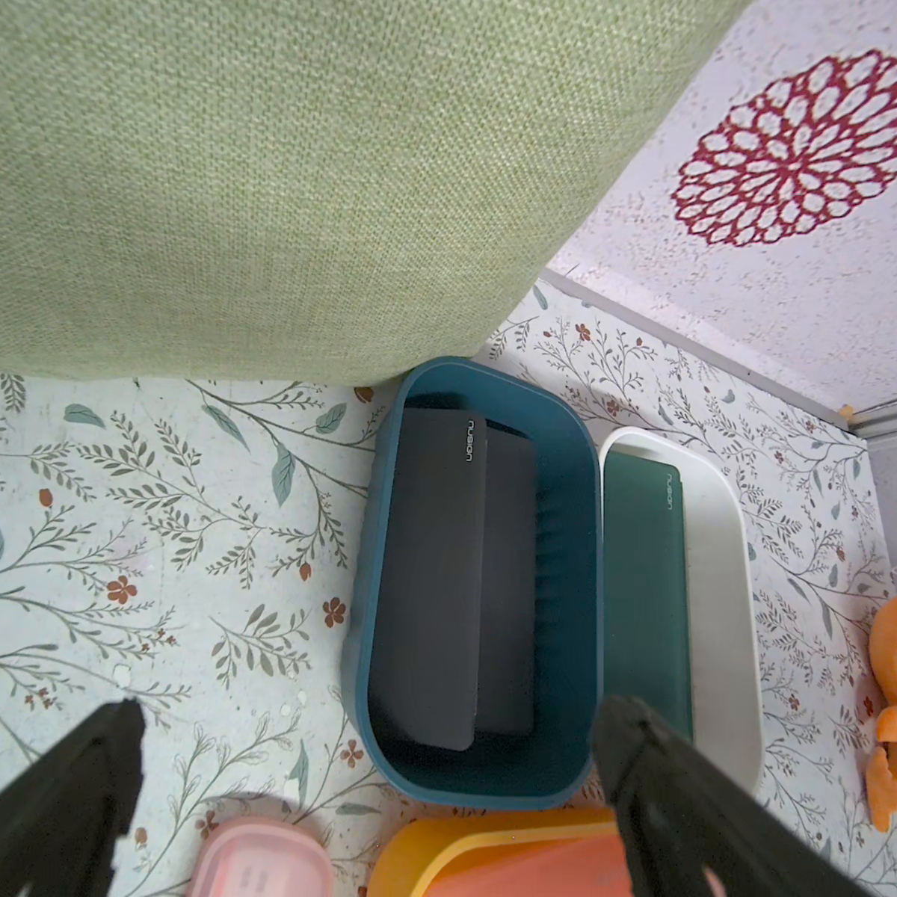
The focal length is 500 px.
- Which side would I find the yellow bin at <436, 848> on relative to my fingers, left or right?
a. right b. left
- a.
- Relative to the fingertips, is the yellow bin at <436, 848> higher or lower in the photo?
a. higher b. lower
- b.
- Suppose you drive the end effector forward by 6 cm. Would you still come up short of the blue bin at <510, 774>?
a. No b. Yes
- b.
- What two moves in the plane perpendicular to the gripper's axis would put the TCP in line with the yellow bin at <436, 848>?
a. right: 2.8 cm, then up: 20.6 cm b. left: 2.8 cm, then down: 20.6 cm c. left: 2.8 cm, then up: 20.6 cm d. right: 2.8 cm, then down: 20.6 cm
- d.
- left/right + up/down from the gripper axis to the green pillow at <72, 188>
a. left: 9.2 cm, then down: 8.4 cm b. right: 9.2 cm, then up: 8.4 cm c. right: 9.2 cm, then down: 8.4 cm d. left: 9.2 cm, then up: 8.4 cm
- d.
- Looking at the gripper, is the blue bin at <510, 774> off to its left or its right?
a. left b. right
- b.
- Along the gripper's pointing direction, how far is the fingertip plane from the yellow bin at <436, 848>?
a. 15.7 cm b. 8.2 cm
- b.
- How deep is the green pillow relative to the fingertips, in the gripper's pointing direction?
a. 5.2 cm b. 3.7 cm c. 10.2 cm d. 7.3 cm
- c.
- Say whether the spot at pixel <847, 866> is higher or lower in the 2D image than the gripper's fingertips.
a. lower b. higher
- a.
